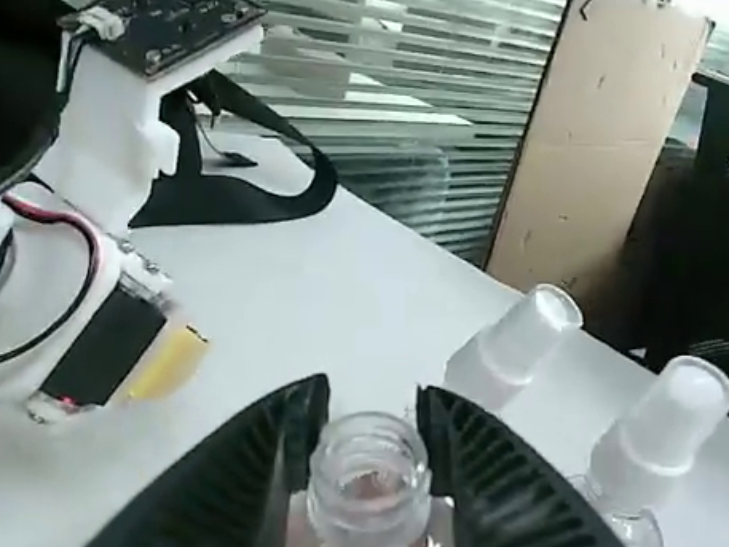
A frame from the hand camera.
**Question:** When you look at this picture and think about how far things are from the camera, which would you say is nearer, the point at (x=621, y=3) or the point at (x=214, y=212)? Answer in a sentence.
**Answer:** Comparing the point at (x=621, y=3) with the point at (x=214, y=212), the nearer to the camera is the point at (x=214, y=212).

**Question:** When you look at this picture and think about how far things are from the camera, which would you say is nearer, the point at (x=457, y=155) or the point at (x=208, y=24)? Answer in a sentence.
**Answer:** Comparing the point at (x=457, y=155) with the point at (x=208, y=24), the nearer to the camera is the point at (x=208, y=24).

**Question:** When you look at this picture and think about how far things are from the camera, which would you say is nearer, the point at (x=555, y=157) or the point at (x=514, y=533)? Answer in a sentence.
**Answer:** Comparing the point at (x=555, y=157) with the point at (x=514, y=533), the nearer to the camera is the point at (x=514, y=533).

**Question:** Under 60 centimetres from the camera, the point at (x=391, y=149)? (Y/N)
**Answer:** N.

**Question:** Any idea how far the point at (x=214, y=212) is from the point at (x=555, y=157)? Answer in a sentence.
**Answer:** The point at (x=555, y=157) lies at a distance from the point at (x=214, y=212) of about 74.5 centimetres.

